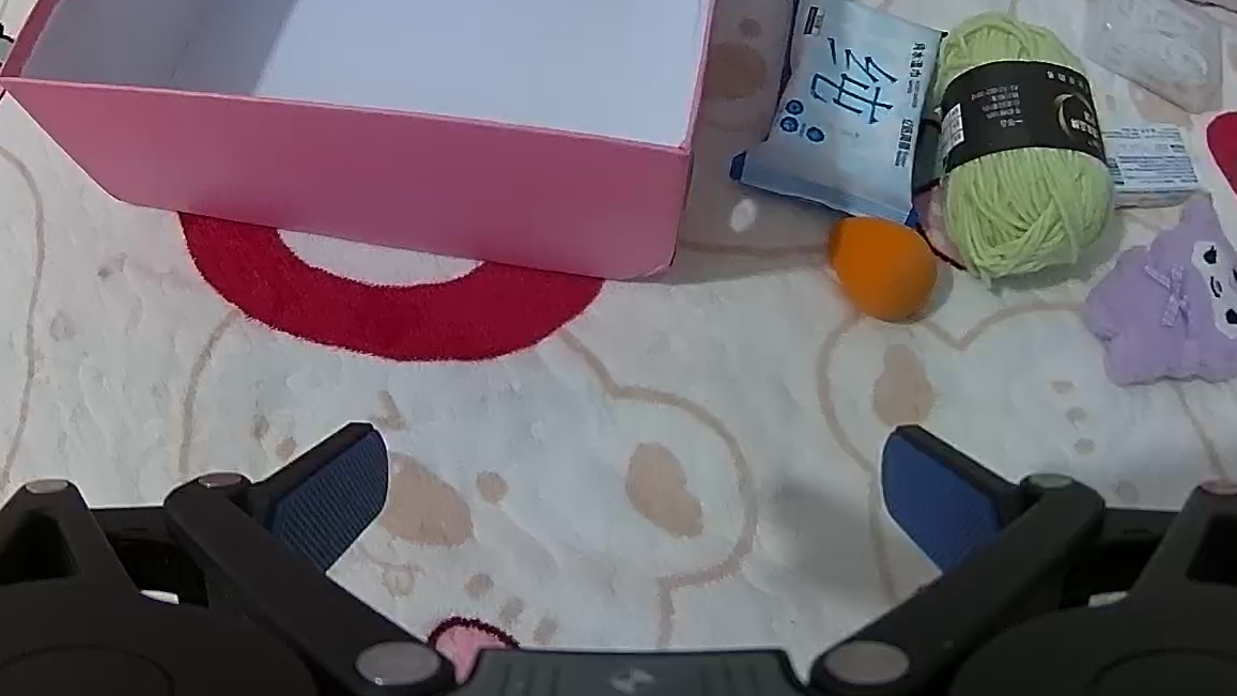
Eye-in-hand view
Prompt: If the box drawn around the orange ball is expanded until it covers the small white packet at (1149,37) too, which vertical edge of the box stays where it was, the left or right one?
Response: left

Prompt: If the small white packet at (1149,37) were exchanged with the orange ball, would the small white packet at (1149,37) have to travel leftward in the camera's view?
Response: yes

